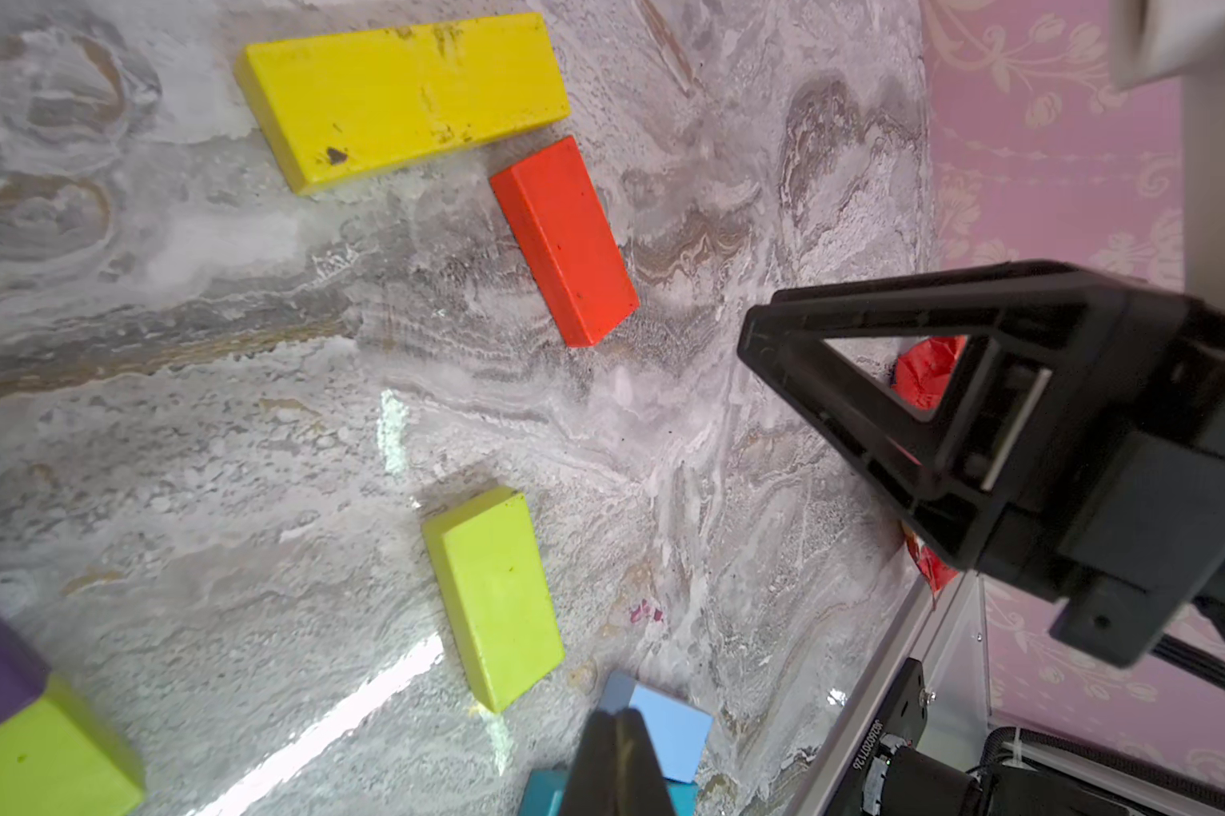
Q1. Longest side of the skewed lime green block at column 485, row 555 — how long, in m? Round it. Leave out the unit.
A1. 0.06

Q2. Teleop here, how wide is the skewed lime green block at column 485, row 555 so I can set the jaws, in m? Round it. Leave out the unit.
A2. 0.03

Q3. From the camera's point of view, which is nearer: the long yellow block at column 362, row 102 or the skewed lime green block at column 485, row 555?
A3. long yellow block

